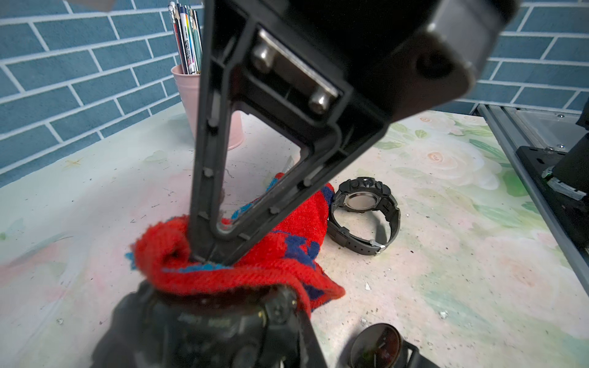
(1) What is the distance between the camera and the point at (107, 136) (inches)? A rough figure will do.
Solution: Estimated at 17 inches.
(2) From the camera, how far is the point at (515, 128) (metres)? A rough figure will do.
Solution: Somewhere near 0.42 metres.
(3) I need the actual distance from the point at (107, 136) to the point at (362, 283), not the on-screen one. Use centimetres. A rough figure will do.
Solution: Around 55 centimetres.
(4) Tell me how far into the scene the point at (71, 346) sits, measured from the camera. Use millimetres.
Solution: That's 159 millimetres.
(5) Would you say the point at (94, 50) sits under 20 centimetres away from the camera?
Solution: No
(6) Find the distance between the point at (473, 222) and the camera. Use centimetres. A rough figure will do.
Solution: Roughly 25 centimetres.
